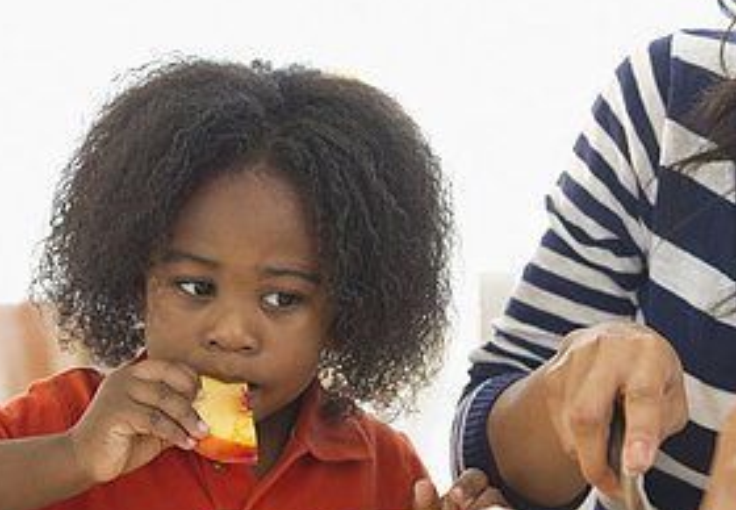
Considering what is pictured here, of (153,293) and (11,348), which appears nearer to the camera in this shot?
(153,293)

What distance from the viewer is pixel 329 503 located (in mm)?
1594

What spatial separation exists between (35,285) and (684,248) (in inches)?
31.9

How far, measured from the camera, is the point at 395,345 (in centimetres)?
173

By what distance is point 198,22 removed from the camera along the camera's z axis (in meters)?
8.26

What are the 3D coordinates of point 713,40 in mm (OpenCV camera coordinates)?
(376, -233, 1567)

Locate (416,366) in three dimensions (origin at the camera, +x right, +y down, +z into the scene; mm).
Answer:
(60, 138, 1805)

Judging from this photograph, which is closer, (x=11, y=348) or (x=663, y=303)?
(x=663, y=303)

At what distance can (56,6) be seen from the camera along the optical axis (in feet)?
26.6

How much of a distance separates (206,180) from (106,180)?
120mm

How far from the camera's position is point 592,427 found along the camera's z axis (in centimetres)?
107

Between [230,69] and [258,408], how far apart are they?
0.44 meters

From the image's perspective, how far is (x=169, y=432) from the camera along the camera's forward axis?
1.37 meters

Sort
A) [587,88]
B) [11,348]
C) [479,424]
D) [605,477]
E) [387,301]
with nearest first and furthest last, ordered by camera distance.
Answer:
[605,477] < [479,424] < [387,301] < [11,348] < [587,88]

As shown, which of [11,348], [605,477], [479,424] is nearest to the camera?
[605,477]

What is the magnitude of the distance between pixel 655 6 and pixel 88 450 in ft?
21.7

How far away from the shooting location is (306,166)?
1.60 metres

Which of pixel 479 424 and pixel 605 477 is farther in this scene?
pixel 479 424

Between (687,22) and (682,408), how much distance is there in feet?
20.3

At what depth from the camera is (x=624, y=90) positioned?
60.7 inches

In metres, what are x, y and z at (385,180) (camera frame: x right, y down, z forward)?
(0.02, -0.09, 1.69)

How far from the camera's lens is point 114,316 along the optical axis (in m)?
1.74

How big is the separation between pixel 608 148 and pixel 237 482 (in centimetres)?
54
